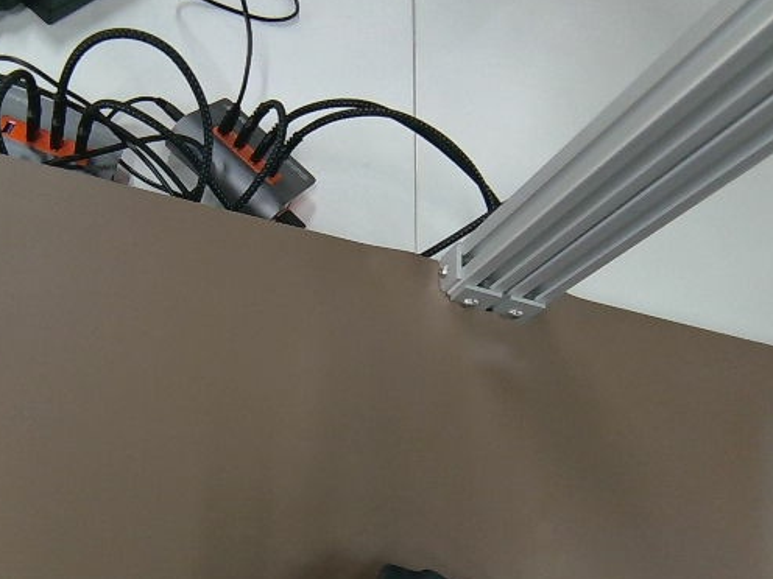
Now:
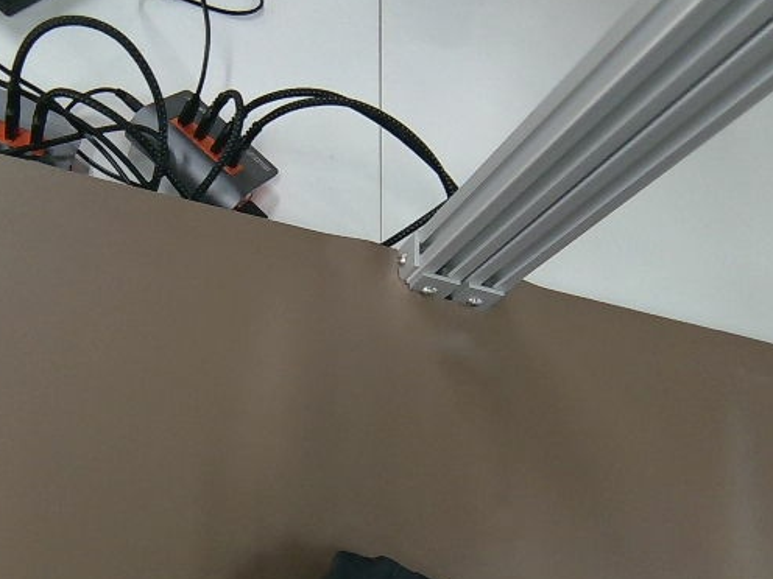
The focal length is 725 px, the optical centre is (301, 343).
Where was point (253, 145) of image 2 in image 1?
[292, 155]
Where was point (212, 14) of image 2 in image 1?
[252, 23]
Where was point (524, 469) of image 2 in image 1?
[564, 482]
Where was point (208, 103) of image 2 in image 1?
[248, 113]
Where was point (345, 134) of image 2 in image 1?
[382, 143]
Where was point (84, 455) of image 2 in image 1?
[136, 467]
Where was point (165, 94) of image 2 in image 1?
[207, 104]
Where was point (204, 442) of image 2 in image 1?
[252, 455]
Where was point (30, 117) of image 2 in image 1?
[75, 128]
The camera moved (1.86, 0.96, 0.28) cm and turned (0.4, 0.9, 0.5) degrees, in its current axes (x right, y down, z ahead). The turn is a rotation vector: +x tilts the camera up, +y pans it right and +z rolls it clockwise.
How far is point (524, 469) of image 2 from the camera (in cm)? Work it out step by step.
Same point in image 1: (564, 482)
Lens distortion: small
Without the rotation = (564, 482) rotated by (-0.4, -0.9, -0.5) degrees = (553, 484)
Parallax in x = 553 - 524 = 29 px
Pixels from centre = 553 - 301 = 252 px
Depth = (focal length * move right - pixels from centre * move ahead) / parallax = (725 * 1.86 - 252 * 0.28) / 29 = (1348.5 - 70.56) / 29 = 1277.94 / 29 = 44.1 cm
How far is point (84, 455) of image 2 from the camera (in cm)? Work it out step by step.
Same point in image 1: (136, 467)
Lens distortion: small
Without the rotation = (136, 467) rotated by (-0.4, -0.9, -0.5) degrees = (125, 474)
Parallax in x = 125 - 84 = 41 px
Pixels from centre = 125 - 301 = -176 px
Depth = (focal length * move right - pixels from centre * move ahead) / parallax = (725 * 1.86 - (-176) * 0.28) / 41 = (1348.5 - (-49.28)) / 41 = 1397.78 / 41 = 34.1 cm
